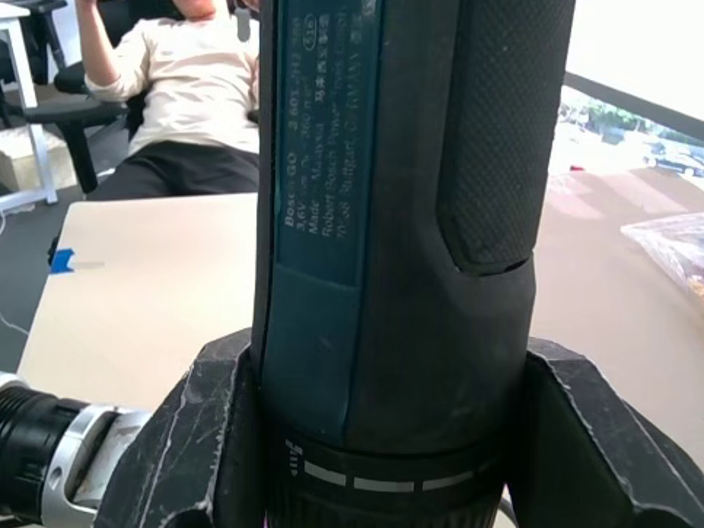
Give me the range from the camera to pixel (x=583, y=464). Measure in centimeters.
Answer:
6.4 cm.
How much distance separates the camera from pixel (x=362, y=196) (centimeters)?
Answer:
6.2 cm.
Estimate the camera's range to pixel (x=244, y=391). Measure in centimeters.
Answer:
7.6 cm.
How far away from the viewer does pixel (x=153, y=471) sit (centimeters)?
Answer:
6.0 cm.
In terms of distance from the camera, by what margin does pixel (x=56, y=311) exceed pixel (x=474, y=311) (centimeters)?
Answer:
39.0 cm.
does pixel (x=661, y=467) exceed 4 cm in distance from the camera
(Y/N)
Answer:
Y.
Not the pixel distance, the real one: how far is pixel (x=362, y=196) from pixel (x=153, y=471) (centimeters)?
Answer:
3.7 cm.
